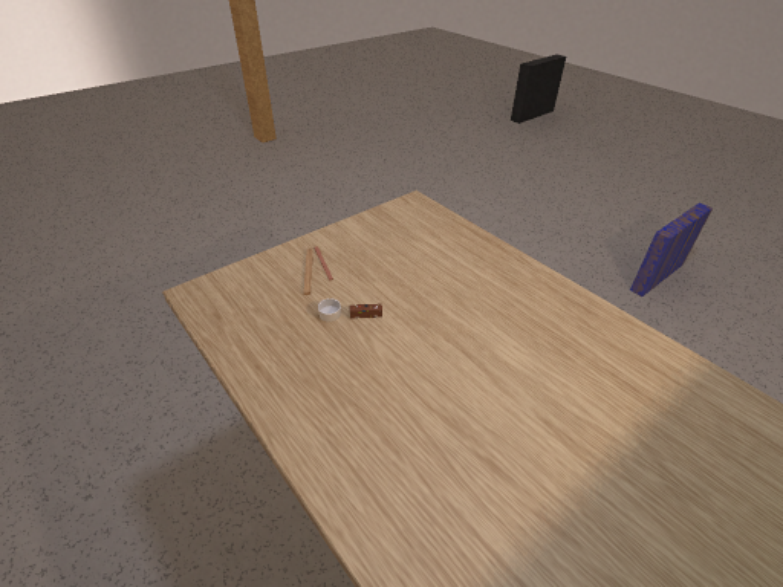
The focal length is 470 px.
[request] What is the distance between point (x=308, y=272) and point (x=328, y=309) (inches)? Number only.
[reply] 4.8
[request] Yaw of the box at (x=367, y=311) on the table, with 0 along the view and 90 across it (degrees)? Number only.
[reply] 86
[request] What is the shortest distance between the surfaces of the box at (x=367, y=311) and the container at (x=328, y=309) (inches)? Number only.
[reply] 0.7
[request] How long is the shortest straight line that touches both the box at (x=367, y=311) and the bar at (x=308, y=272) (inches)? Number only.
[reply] 3.8
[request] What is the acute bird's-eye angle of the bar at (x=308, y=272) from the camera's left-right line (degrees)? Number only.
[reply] 84
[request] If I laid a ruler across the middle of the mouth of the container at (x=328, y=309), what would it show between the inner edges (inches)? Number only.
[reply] 1.6
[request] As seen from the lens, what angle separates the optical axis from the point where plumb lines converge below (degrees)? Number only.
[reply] 49
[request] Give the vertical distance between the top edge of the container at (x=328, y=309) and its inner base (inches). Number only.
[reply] 0.7
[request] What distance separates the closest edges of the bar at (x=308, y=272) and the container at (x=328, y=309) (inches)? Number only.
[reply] 2.0
